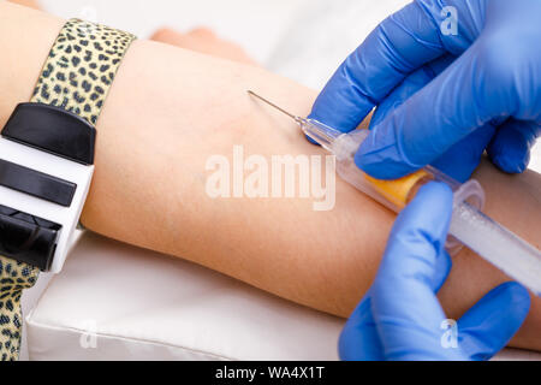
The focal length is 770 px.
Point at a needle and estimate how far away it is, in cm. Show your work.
Pixel: (278, 108)
Opposite edges: (248, 92), (303, 122)
Span in pixels = √((303 - 248)² + (122 - 92)²) = 63 px
Physical span ≈ 3.0 cm
Distance = focal length × physical span / span in pixels = 770 × 3.0 / 63 = 36.7 cm
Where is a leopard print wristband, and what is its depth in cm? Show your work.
Pixel: (82, 69)
Opposite edges: (58, 106), (107, 27)
Span in pixels = √((107 - 58)² + (106 - 27)²) = 93 px
Physical span ≈ 4.5 cm
Distance = focal length × physical span / span in pixels = 770 × 4.5 / 93 = 37.3 cm
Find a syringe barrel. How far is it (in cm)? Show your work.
Pixel: (402, 185)
Opposite edges: (332, 150), (480, 209)
Span in pixels = √((480 - 332)² + (209 - 150)²) = 159 px
Physical span ≈ 7.4 cm
Distance = focal length × physical span / span in pixels = 770 × 7.4 / 159 = 35.8 cm
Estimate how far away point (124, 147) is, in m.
0.370
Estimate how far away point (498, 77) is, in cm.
32.8
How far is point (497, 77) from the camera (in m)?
0.328
